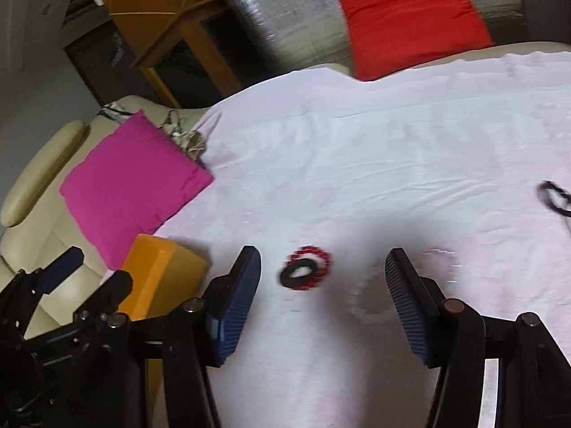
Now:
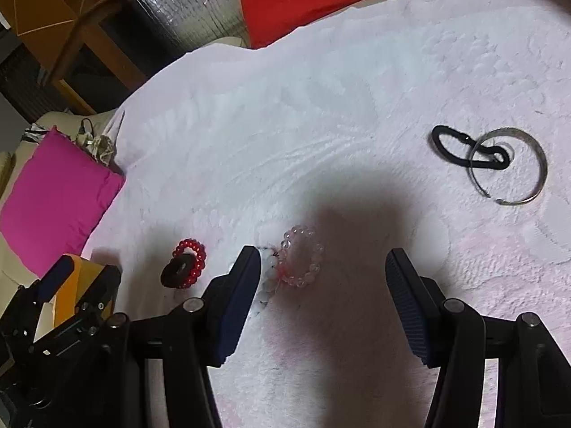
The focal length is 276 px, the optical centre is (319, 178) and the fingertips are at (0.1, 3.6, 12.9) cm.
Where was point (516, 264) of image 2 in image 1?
out of view
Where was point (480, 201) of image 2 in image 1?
out of view
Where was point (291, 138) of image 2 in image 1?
[423, 172]
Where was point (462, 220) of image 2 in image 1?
[559, 254]
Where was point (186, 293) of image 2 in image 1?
[300, 294]
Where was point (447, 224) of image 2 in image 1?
[549, 256]
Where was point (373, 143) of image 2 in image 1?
[497, 188]
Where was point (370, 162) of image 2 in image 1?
[495, 203]
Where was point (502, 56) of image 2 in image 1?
out of view
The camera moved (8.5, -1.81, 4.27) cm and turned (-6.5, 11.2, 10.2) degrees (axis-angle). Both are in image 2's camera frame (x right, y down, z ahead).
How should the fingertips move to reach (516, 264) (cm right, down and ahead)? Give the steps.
In image 1: out of view, so can't triangulate
Depth by eye ≈ 13.3 cm
Right of the camera ≈ 12.2 cm
Down from the camera ≈ 5.3 cm
From the fingertips = (right, down, depth) - fingertips = (12.2, 5.3, 13.3) - (0.1, 3.6, 12.9) = (12.1, 1.7, 0.4) cm
Would the fingertips close on that exact spot? no
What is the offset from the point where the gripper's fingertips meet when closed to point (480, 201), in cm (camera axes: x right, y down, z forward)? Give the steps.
In image 1: out of view, so can't triangulate
Depth by eye ≈ 16.5 cm
Right of the camera ≈ 11.0 cm
Down from the camera ≈ 1.6 cm
From the fingertips = (right, down, depth) - fingertips = (11.0, 1.6, 16.5) - (0.1, 3.6, 12.9) = (10.9, -2.0, 3.6) cm
Would the fingertips close on that exact spot? no
